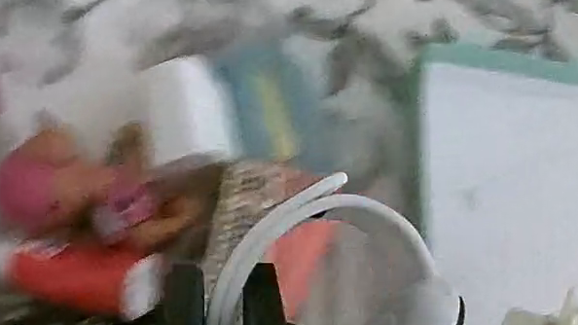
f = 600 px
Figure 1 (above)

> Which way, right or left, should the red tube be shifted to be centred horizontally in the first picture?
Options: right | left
right
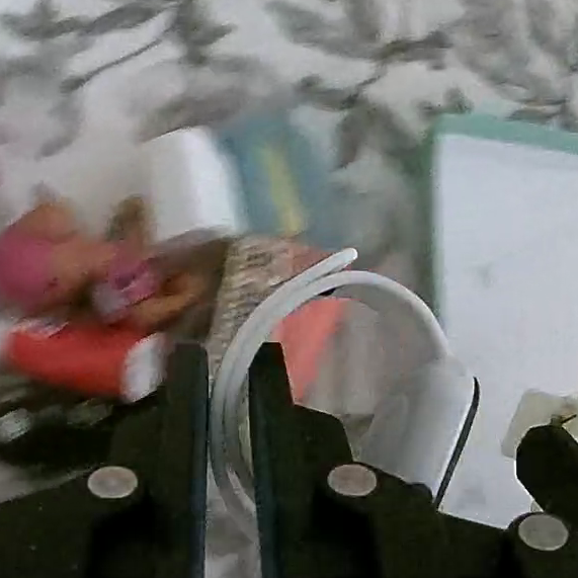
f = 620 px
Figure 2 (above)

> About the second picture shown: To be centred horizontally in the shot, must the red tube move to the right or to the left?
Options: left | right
right
